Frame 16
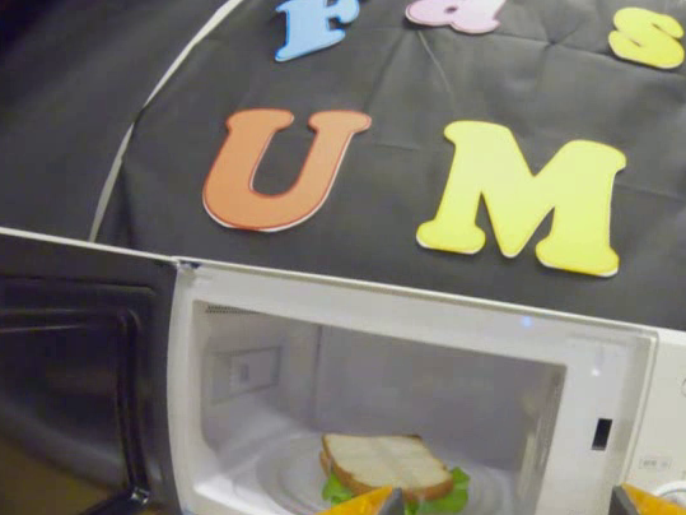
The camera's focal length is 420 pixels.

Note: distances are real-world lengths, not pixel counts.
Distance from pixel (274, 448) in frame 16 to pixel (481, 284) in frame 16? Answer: about 43.6 centimeters
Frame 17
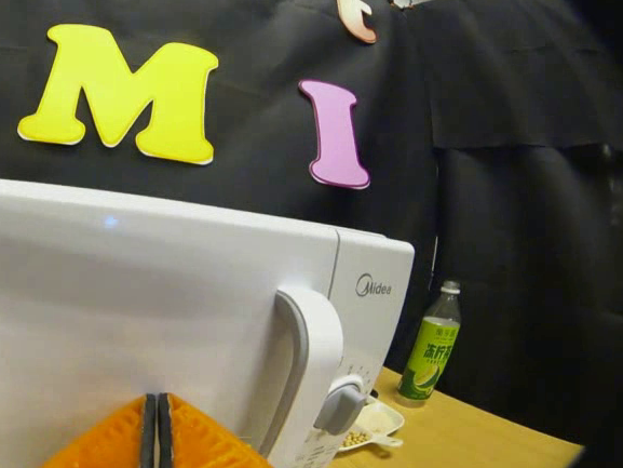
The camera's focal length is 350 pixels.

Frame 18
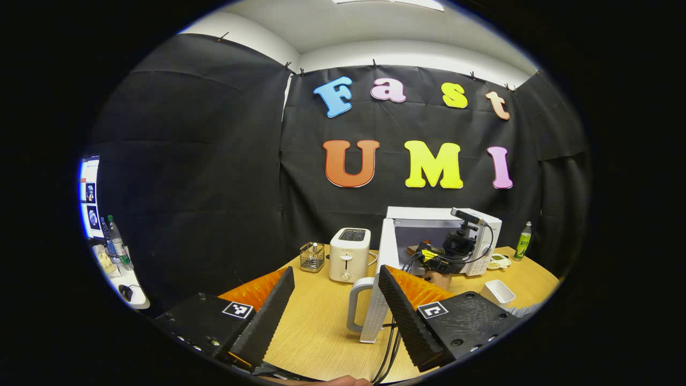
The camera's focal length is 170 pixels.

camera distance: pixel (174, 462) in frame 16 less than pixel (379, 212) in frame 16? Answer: yes
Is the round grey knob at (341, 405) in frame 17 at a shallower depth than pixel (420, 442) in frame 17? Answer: yes
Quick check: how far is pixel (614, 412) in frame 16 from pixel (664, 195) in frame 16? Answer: about 61.6 centimeters
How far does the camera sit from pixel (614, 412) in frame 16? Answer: about 17.6 centimeters
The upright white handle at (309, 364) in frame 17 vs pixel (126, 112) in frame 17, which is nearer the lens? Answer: the upright white handle at (309, 364) in frame 17
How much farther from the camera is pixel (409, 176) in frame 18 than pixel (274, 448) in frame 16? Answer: 49.0 centimeters
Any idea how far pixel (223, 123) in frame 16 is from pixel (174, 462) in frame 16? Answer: about 82.9 centimeters
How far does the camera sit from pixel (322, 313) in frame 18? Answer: about 34.0 centimeters
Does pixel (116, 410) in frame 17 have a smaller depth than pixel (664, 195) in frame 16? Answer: yes
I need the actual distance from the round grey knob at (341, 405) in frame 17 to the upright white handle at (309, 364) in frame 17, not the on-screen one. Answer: about 7.7 centimeters
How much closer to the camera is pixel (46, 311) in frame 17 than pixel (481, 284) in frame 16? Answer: 55.1 centimeters
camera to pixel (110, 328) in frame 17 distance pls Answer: about 10.9 centimeters
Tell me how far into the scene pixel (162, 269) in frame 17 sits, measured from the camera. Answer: about 12.0 centimeters
